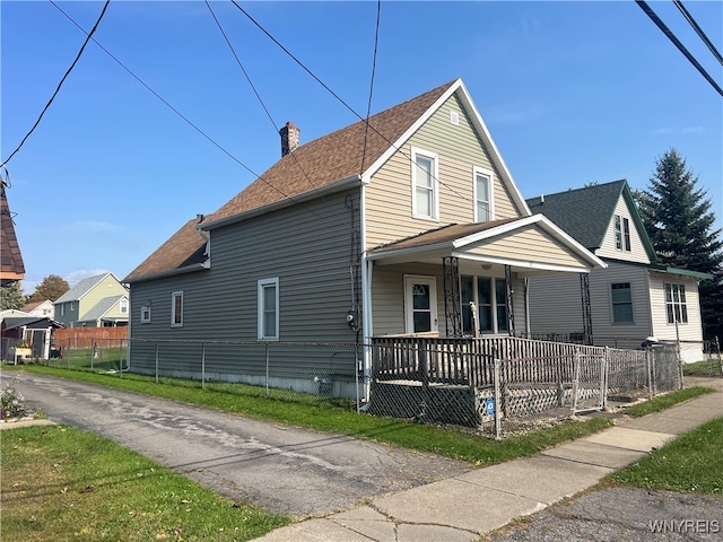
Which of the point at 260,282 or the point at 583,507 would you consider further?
the point at 260,282

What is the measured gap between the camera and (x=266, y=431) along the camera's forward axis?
9016 mm

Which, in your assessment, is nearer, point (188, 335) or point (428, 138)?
point (428, 138)

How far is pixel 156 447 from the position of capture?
25.7ft

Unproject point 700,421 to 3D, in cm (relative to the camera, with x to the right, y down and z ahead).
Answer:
(643, 286, 998)

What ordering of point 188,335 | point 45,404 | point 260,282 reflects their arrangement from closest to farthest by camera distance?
point 45,404, point 260,282, point 188,335

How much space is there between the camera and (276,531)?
185 inches

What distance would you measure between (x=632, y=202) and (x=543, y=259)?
15.1 m

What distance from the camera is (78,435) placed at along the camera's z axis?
8.48 metres

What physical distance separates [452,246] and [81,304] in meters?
62.6

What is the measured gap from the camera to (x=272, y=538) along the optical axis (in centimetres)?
454

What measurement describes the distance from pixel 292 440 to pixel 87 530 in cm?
400

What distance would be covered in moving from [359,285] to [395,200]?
2531 mm

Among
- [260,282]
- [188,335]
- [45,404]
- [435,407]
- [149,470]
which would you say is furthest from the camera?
[188,335]

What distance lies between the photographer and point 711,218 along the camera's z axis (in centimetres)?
3534

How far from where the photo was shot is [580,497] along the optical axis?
5797mm

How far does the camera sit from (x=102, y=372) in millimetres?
20391

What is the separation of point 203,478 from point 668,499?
5.25m

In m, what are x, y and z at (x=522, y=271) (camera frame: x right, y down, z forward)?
(4.95, 0.02, 16.22)

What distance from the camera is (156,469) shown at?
6543mm

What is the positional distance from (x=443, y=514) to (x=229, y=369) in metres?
11.8

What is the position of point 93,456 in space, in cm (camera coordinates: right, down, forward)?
(-362, 251, 711)

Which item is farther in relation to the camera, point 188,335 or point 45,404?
point 188,335
